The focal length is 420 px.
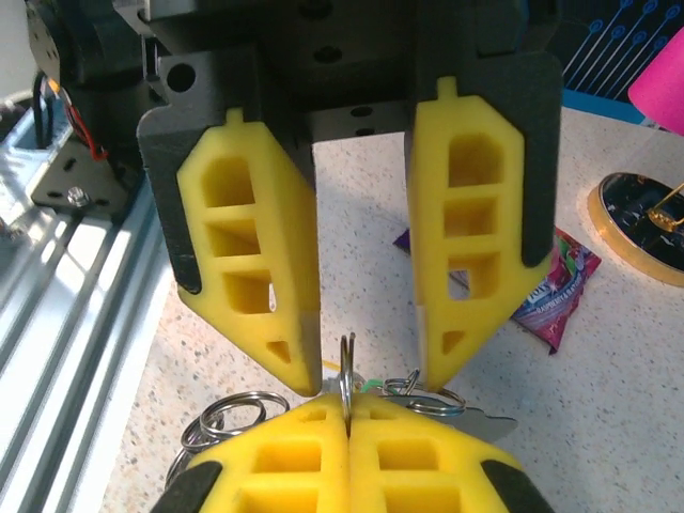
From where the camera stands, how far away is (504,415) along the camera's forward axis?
1.021 feet

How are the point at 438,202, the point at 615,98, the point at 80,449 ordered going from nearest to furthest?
the point at 438,202 < the point at 80,449 < the point at 615,98

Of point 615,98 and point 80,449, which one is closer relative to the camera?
point 80,449

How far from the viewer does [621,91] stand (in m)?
0.69

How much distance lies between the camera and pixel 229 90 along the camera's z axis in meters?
0.08

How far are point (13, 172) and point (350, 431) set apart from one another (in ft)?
1.29

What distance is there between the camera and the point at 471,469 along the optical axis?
6.1cm

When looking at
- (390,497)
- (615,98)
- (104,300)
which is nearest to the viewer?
(390,497)

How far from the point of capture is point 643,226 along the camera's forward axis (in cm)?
45.8

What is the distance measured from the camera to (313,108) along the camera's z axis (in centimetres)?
11.8

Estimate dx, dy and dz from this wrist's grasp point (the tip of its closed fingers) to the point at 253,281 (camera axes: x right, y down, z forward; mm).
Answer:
(-22, -30, 5)

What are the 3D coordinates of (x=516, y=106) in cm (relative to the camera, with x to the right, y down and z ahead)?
(3.2, -2.9, 7.7)

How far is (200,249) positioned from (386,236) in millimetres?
311

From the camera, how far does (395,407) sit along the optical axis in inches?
3.25

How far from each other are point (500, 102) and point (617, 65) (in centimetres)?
75.4

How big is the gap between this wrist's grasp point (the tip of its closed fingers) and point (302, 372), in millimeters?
14

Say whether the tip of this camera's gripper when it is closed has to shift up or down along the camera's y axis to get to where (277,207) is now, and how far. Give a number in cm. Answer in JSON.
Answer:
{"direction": "up", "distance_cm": 4.5}

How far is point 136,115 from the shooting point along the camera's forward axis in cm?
34.1

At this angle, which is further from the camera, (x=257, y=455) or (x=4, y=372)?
(x=4, y=372)

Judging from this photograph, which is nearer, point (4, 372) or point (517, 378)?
point (4, 372)

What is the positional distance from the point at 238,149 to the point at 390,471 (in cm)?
6.4

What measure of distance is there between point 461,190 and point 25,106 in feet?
1.50

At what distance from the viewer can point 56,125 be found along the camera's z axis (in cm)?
37.7

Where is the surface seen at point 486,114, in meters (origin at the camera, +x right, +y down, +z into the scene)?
(0.027, -0.027, 0.078)

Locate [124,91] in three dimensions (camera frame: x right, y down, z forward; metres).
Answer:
(-0.170, -0.131, 0.322)

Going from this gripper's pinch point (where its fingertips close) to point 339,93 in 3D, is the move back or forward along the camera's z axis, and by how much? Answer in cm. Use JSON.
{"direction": "forward", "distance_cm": 2.0}

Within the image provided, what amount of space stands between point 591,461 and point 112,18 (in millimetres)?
458
